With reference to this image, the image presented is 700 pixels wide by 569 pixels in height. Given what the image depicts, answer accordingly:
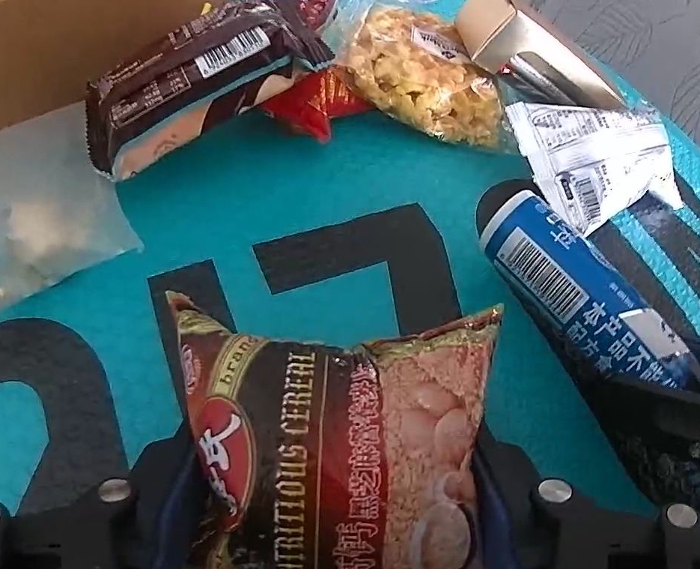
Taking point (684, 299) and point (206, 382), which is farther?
point (684, 299)

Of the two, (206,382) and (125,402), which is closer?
(206,382)

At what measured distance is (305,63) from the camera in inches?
5.96

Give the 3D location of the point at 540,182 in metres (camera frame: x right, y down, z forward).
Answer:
(0.083, -0.044, 0.184)

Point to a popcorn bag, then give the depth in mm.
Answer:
[421,76], 196 mm

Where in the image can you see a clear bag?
[47, 226]

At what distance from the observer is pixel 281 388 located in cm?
8.6

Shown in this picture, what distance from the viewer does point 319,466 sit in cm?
7.9

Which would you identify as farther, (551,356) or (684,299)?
(684,299)

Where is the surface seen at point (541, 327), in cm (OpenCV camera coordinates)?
(6.8, 1.5, 15.3)

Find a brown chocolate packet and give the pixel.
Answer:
(197, 91)

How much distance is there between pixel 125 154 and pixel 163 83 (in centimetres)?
2.9

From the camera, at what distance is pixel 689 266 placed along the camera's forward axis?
19.1 cm

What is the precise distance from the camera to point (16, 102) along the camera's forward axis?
0.500 feet

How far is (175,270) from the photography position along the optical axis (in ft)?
0.507

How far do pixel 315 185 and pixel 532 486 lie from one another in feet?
0.471

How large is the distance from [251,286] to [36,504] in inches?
4.01

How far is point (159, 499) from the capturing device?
7.1 centimetres

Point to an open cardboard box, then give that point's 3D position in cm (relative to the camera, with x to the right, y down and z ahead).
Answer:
(17, 23), at (-13.4, -10.7, 12.8)

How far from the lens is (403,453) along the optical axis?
0.082 meters

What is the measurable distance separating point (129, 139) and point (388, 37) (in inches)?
5.15
